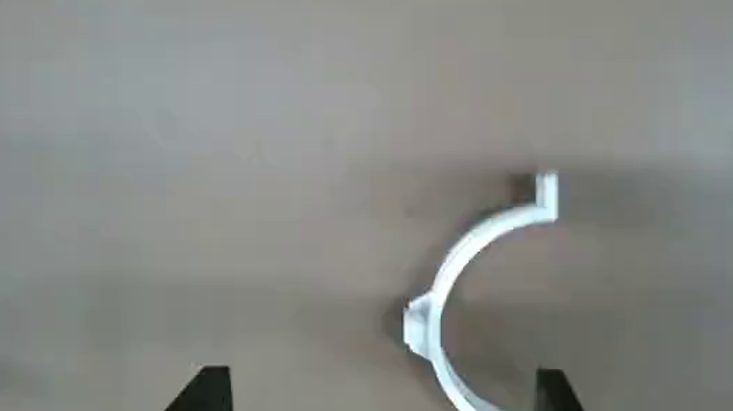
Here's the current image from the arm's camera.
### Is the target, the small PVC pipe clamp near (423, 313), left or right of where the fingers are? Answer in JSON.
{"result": "right"}

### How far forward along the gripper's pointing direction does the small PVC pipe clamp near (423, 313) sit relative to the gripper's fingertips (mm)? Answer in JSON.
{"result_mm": 106}

